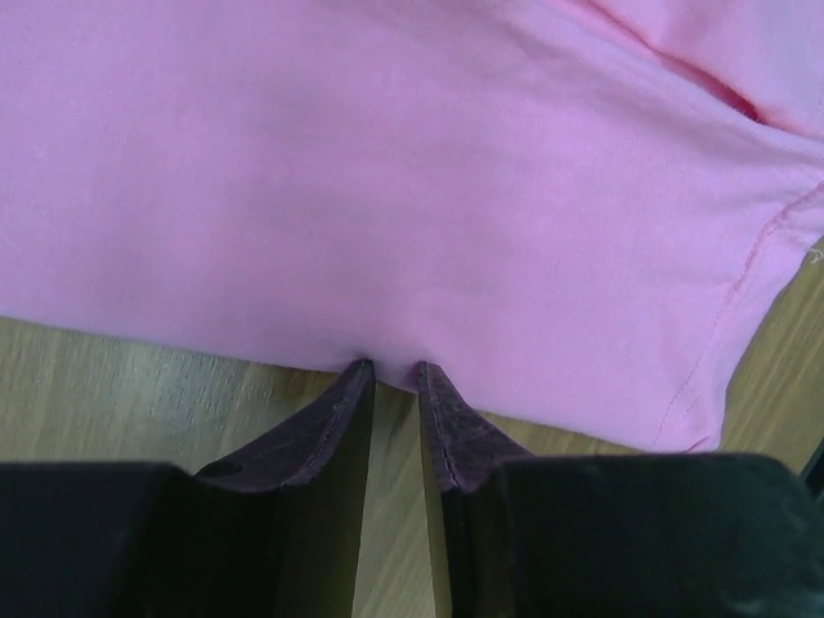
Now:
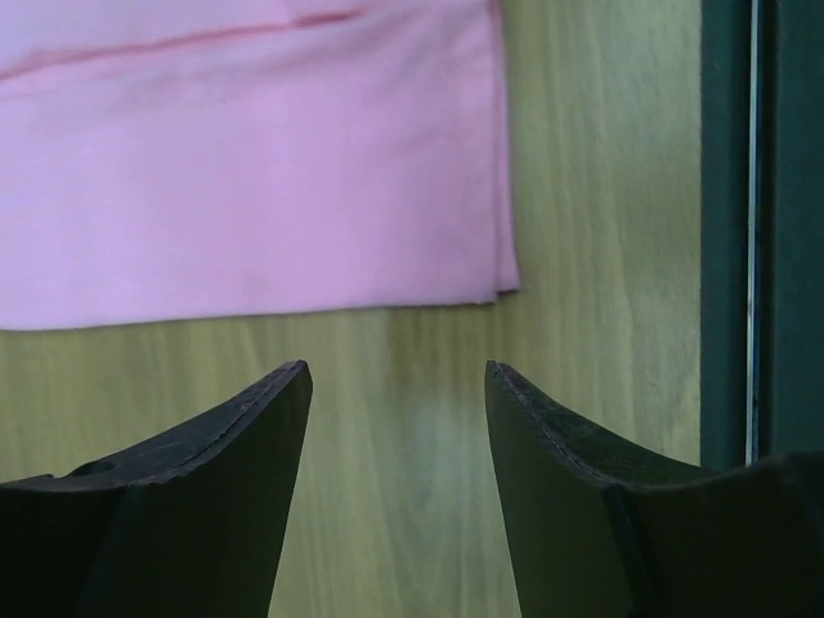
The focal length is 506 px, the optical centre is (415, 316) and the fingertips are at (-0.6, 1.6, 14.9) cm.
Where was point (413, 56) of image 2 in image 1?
[762, 194]
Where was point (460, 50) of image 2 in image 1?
[801, 218]
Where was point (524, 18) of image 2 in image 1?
out of view
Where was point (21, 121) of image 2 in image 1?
out of view
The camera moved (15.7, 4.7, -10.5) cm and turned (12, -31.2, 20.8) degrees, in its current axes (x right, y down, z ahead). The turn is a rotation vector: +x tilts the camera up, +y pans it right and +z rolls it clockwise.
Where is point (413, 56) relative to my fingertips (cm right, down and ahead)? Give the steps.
Match in image 1: (762, 194)
Lens distortion: small
Without the rotation = (762, 194) rotated by (-12, 31.2, -20.8) degrees = (1292, -20)
Shift in x = 1292 - 413 = 879 px
Pixels from centre = 1292 - 415 = 877 px
Depth = (focal length × move right - pixels from centre × move ahead) / shift = (506 × 15.7 - 877 × (-10.5)) / 879 = (7944.2 - (-9208.5)) / 879 = 17152.7 / 879 = 19.5 cm
Right of the camera = (x - centre x) × depth / focal length = (413 - 415) × 19.5 / 506 = -0.1 cm
Down from the camera = (y - centre y) × depth / focal length = (56 - 316) × 19.5 / 506 = -10.0 cm
Offset = (right, down, depth) - fingertips = (-0.1, -10.0, 19.5) - (-0.6, 1.6, 14.9) = (0.5, -11.6, 4.6) cm
Would the fingertips close on that exact spot? no
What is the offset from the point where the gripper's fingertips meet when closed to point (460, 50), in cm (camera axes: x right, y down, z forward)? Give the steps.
Match in image 1: (801, 218)
Lens distortion: small
Without the rotation = (801, 218) rotated by (-12, 31.2, -20.8) degrees = (1443, -39)
Shift in x = 1443 - 460 = 983 px
Pixels from centre = 1443 - 415 = 1028 px
Depth = (focal length × move right - pixels from centre × move ahead) / shift = (506 × 15.7 - 1028 × (-10.5)) / 983 = (7944.2 - (-10794)) / 983 = 18738.2 / 983 = 19.1 cm
Right of the camera = (x - centre x) × depth / focal length = (460 - 415) × 19.1 / 506 = 1.7 cm
Down from the camera = (y - centre y) × depth / focal length = (50 - 316) × 19.1 / 506 = -10.0 cm
Offset = (right, down, depth) - fingertips = (1.7, -10.0, 19.1) - (-0.6, 1.6, 14.9) = (2.3, -11.6, 4.2) cm
Would the fingertips close on that exact spot? no
